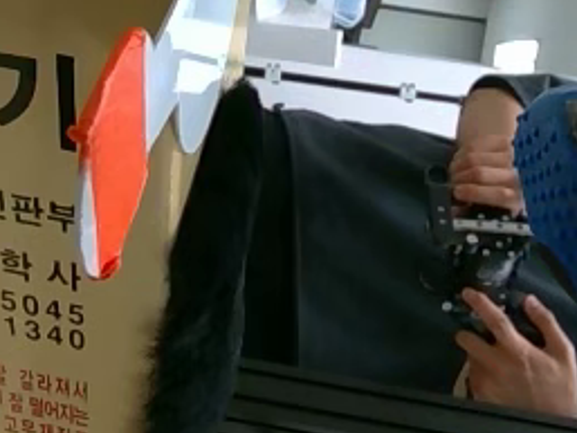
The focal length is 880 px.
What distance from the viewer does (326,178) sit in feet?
3.493

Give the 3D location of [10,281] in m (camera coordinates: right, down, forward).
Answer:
(-0.058, 0.013, 0.183)

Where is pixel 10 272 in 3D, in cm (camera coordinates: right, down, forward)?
(-5.7, 1.2, 18.1)

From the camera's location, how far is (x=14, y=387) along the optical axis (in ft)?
0.679

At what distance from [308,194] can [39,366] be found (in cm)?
86.5

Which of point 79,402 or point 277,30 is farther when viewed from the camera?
point 277,30

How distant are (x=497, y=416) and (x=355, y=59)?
1970 millimetres

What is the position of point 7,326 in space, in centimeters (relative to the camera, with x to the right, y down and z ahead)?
(-6.1, 2.4, 19.3)

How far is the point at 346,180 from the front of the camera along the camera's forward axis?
106.7 cm

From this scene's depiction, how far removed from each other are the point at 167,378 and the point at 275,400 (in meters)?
0.703

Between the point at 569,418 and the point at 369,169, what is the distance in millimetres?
361

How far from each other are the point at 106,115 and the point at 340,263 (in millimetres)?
959

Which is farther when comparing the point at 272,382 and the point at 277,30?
the point at 277,30

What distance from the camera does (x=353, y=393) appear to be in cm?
88.1

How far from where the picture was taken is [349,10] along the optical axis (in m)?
2.643

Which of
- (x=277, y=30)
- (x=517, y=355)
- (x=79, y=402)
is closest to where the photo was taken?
(x=79, y=402)

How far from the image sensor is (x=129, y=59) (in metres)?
0.096

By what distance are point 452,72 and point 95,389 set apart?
2.606 metres

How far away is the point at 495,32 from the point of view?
2835 mm

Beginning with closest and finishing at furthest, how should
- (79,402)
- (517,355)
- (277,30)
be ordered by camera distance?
(79,402) < (517,355) < (277,30)

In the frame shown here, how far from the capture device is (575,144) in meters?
0.099

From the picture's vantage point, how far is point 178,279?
0.590ft

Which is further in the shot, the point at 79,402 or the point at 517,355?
the point at 517,355
